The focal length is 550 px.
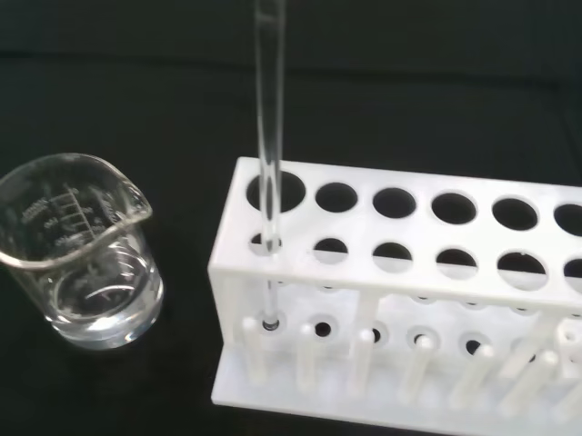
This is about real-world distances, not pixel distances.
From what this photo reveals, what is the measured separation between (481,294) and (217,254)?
4.61 inches

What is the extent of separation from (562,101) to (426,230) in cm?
25.8

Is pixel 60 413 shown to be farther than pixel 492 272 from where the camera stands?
Yes

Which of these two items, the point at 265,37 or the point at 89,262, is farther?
the point at 89,262

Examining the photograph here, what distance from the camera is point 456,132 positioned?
1.396ft

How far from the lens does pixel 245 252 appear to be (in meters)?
0.254

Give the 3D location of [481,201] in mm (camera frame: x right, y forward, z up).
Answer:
(92, 272, 9)

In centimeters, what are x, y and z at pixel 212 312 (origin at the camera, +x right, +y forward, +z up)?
(-4.9, 33.3, -5.6)

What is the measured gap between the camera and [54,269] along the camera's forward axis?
0.239 meters

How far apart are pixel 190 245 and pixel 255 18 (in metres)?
0.259

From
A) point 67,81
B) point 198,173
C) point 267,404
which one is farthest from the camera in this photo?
point 67,81

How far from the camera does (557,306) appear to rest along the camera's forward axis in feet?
0.781

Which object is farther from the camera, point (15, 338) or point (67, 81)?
point (67, 81)

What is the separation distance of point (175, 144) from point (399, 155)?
0.168 metres

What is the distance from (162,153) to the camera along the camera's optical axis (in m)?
0.413

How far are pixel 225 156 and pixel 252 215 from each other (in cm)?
15.4

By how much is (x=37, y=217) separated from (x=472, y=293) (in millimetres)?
219

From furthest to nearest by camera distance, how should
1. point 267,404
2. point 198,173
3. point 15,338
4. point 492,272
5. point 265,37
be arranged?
point 198,173, point 15,338, point 267,404, point 492,272, point 265,37

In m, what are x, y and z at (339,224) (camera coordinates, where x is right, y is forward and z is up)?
(0.022, 0.264, -0.003)

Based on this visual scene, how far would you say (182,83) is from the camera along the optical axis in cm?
46.3

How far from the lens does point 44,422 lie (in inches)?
11.58

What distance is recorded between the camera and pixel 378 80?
463 mm

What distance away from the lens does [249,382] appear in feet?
0.986
